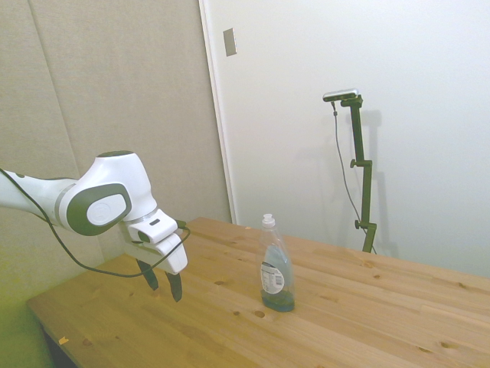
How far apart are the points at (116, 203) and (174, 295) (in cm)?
25.8
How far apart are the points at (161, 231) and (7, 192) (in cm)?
26.3
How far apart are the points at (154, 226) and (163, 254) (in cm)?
5.8
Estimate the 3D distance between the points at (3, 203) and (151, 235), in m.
0.248
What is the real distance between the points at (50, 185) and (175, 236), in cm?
25.2
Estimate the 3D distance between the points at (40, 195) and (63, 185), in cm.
4.8
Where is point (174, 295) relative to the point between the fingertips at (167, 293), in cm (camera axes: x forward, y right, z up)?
-4.6, 2.9, 1.1
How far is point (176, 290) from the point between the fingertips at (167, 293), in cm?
6.1
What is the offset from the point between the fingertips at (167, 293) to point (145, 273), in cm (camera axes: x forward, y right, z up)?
0.2, -5.1, 4.6
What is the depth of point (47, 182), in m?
0.574
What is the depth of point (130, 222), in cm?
60.0
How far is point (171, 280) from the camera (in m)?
0.648
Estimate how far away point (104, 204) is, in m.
0.526
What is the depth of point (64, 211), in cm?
51.2
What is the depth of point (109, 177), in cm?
55.0
